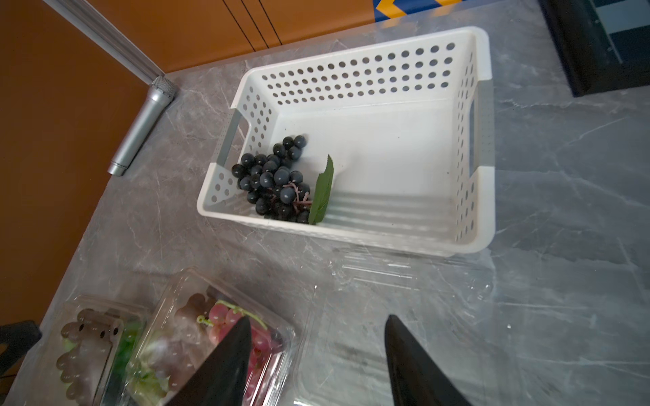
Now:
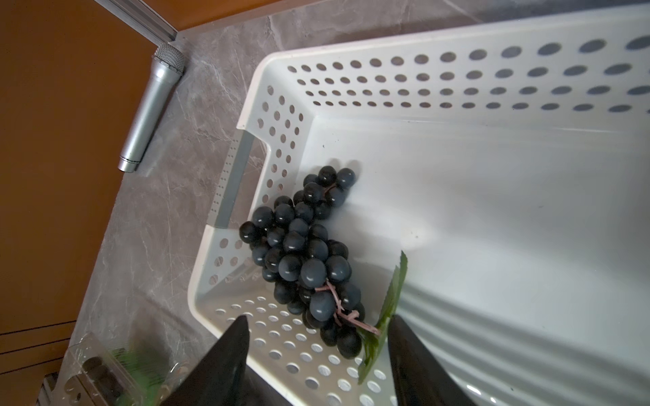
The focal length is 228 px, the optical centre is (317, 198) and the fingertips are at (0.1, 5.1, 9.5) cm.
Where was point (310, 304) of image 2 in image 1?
[280, 194]
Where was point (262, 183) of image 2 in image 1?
[245, 146]
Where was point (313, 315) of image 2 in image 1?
[282, 199]
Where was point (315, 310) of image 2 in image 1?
[283, 196]
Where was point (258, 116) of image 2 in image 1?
[244, 103]
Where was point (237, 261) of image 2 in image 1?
[229, 193]
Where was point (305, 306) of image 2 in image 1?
[274, 207]
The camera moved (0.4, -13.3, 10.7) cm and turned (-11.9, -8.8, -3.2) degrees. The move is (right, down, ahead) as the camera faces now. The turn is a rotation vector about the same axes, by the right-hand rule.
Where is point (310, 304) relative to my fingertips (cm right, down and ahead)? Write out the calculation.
In image 1: (280, 194)
Lens distortion: small
Without the rotation = (280, 194) rotated by (11.9, 8.8, 3.2) degrees = (317, 145)
Disparity in y = 145 − 304 = -159 px
Pixels from centre = 145 − 198 = -53 px
Depth = (focal length × move down − pixels from centre × move ahead) / disparity = (228 × (-13.3) − (-53) × 10.7) / (-159) = (-3032.4 − (-567.1)) / (-159) = -2465.3 / (-159) = 15.5 cm
Right of the camera ≈ -0.5 cm
Down from the camera ≈ 6.7 cm
From the fingertips = (right, down, depth) − fingertips = (-0.5, 6.7, 15.5) − (0.1, 5.1, 9.5) = (-0.6, 1.6, 6.0) cm
Between the fingers? no
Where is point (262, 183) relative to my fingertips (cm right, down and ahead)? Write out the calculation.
In image 1: (245, 146)
Lens distortion: small
Without the rotation = (245, 146) rotated by (11.9, 8.8, 3.2) degrees = (283, 93)
Disparity in y = 93 − 183 = -90 px
Pixels from centre = 93 − 198 = -105 px
Depth = (focal length × move down − pixels from centre × move ahead) / disparity = (228 × (-13.3) − (-105) × 10.7) / (-90) = (-3032.4 − (-1123.5)) / (-90) = -1908.9 / (-90) = 21.2 cm
Right of the camera = (x − centre x) × depth / focal length = (262 − 317) × 21.2 / 228 = -5.1 cm
Down from the camera = (y − centre y) × depth / focal length = (183 − 198) × 21.2 / 228 = -1.4 cm
From the fingertips = (right, down, depth) − fingertips = (-5.1, -1.4, 21.2) − (0.1, 5.1, 9.5) = (-5.2, -6.5, 11.7) cm
Between the fingers? no
